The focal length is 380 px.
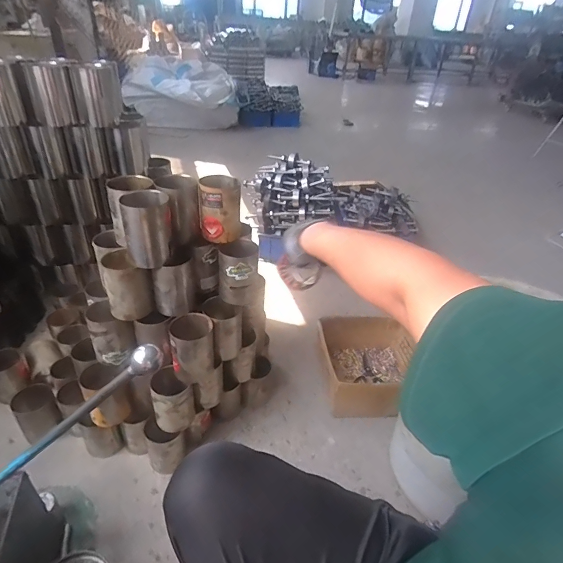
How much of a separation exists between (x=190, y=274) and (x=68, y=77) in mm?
755

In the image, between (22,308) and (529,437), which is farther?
(22,308)

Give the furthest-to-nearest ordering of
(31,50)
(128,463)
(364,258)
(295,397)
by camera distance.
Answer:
(31,50)
(295,397)
(128,463)
(364,258)

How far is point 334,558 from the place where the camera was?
440mm

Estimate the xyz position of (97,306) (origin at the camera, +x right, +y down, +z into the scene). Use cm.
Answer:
(-42.0, 5.6, 87.5)

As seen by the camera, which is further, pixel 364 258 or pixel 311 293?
pixel 311 293

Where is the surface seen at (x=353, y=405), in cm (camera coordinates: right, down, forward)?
(19.1, 33.0, 101.7)

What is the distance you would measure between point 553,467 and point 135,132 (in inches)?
52.67

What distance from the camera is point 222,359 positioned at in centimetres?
92.0

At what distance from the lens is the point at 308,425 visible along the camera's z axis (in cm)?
109.0

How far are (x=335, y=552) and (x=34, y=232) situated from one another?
1304mm

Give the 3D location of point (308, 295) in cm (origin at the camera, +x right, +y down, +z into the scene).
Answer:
(10.1, 5.2, 142.9)

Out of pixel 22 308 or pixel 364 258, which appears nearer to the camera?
pixel 364 258

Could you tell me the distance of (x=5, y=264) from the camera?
49.62 inches

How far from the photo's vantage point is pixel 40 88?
1.106 m

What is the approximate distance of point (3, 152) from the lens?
1.153 metres

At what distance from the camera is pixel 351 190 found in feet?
6.459

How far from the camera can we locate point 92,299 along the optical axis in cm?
87.8

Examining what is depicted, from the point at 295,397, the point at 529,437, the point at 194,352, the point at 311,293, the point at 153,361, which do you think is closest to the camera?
the point at 529,437

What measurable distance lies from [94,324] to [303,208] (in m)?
1.018

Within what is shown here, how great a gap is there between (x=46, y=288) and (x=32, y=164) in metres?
0.438

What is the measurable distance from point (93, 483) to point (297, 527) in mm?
672

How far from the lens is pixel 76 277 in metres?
1.405
